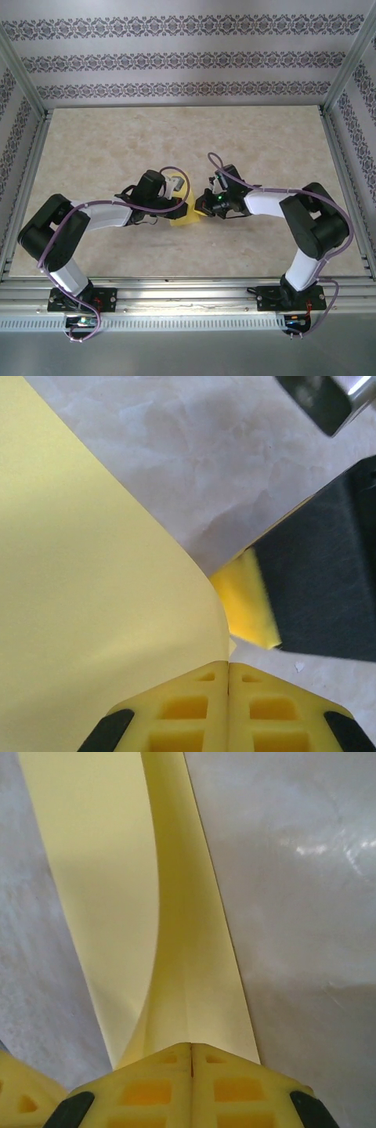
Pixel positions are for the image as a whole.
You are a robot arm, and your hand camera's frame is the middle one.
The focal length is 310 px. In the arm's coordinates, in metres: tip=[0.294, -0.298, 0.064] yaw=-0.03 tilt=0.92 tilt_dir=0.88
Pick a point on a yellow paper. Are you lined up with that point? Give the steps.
Yellow paper: at (74, 611)
Going straight down, the gripper lands at: (156, 667)
Gap right in the picture ≈ -0.035 m
Gap up in the picture ≈ 0.022 m
Picture right, in the arm's axes = (cos(yaw), sin(yaw)) = (cos(-0.03), sin(-0.03)) = (1.000, -0.030)
Picture up, in the arm's axes = (-sin(yaw), cos(yaw)) = (0.030, 1.000)
Move = gap right * picture right + gap up * picture up = -0.035 * (1.000, -0.030) + 0.022 * (0.030, 1.000) = (-0.034, 0.023) m
New position = tip + move = (0.294, -0.298) + (-0.034, 0.023) = (0.260, -0.275) m
Length of the move = sqrt((-0.034)^2 + 0.023^2) = 0.041 m
Lined up (within 0.02 m)? 0.041 >= 0.02, so no
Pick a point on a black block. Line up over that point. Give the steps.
Black block: at (333, 587)
Going straight down, the gripper lands at: (156, 667)
Gap right in the picture ≈ 0.021 m
Gap up in the picture ≈ 0.027 m
Picture right, in the arm's axes = (cos(yaw), sin(yaw)) = (cos(-0.03), sin(-0.03)) = (1.000, -0.030)
Picture up, in the arm's axes = (-sin(yaw), cos(yaw)) = (0.030, 1.000)
Move = gap right * picture right + gap up * picture up = 0.021 * (1.000, -0.030) + 0.027 * (0.030, 1.000) = (0.022, 0.026) m
New position = tip + move = (0.294, -0.298) + (0.022, 0.026) = (0.316, -0.272) m
Length of the move = sqrt(0.022^2 + 0.026^2) = 0.034 m
Already lined up (within 0.02 m)? 0.034 >= 0.02, so no
